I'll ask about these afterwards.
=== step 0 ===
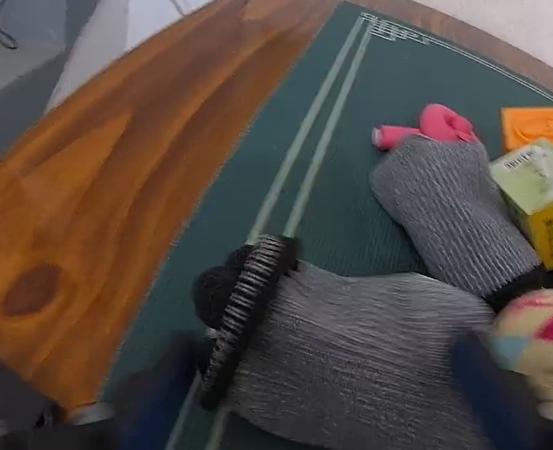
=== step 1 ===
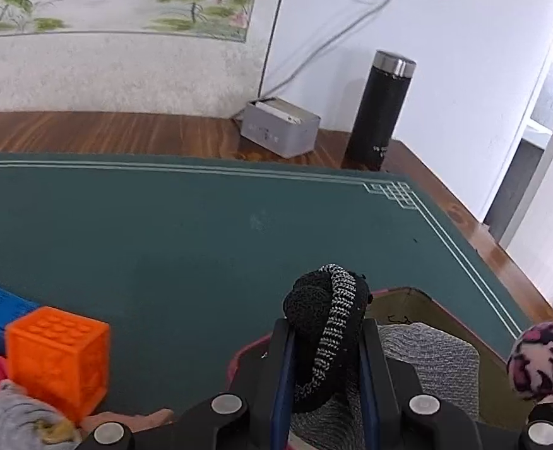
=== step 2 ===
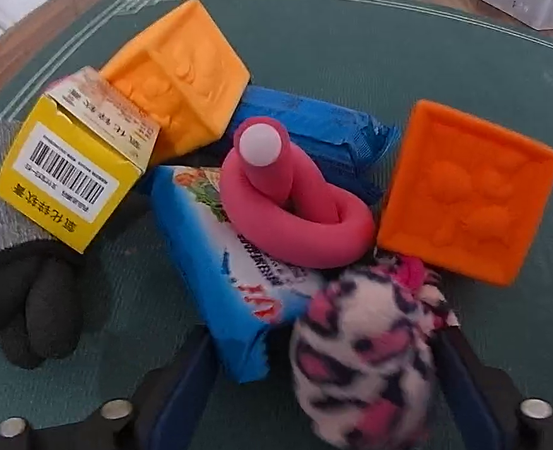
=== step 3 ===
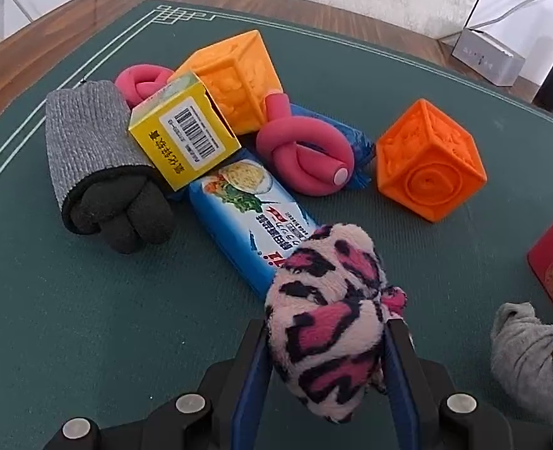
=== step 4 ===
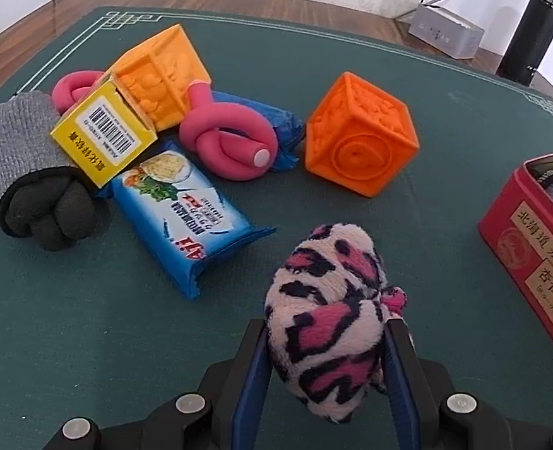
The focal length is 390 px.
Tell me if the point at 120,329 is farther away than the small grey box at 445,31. No
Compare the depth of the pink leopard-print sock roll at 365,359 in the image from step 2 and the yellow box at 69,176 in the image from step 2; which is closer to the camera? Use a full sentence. Measured from the camera, the closer of the pink leopard-print sock roll at 365,359 in the image from step 2 and the yellow box at 69,176 in the image from step 2 is the pink leopard-print sock roll.
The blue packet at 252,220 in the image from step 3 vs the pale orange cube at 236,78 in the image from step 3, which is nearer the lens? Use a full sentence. Of the blue packet at 252,220 in the image from step 3 and the pale orange cube at 236,78 in the image from step 3, nearest the camera position is the blue packet.
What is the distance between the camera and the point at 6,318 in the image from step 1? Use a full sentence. Measured from the camera, the point at 6,318 in the image from step 1 is 23.6 centimetres away.
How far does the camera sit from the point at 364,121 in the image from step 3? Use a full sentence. Along the camera's viewing axis, the point at 364,121 in the image from step 3 is 33.4 centimetres out.
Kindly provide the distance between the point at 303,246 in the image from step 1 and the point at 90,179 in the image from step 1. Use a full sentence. The point at 303,246 in the image from step 1 and the point at 90,179 in the image from step 1 sit about 28.0 centimetres from each other.
